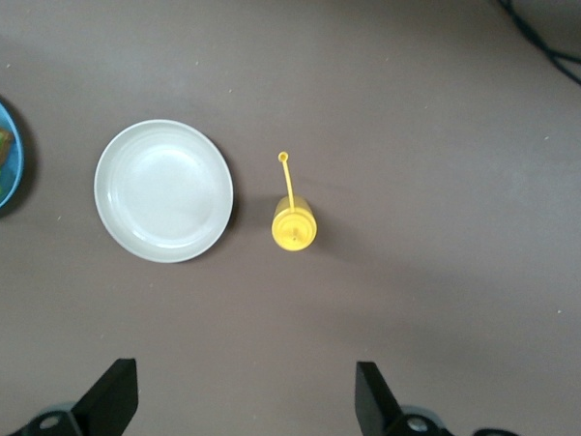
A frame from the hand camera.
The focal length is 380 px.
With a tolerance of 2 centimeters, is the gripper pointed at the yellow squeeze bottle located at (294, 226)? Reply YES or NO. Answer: NO
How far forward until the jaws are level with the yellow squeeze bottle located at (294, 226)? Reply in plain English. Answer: The along-axis distance from the fingertips to the yellow squeeze bottle located at (294, 226) works out to 234 millimeters.
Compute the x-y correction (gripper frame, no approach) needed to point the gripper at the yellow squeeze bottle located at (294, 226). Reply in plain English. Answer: The alignment correction needed for the yellow squeeze bottle located at (294, 226) in the end effector's frame is 34 millimeters to the right and 40 millimeters up.
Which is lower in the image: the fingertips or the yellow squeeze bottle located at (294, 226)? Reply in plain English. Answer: The fingertips are lower in the image.
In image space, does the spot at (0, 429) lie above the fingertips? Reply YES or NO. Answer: NO.
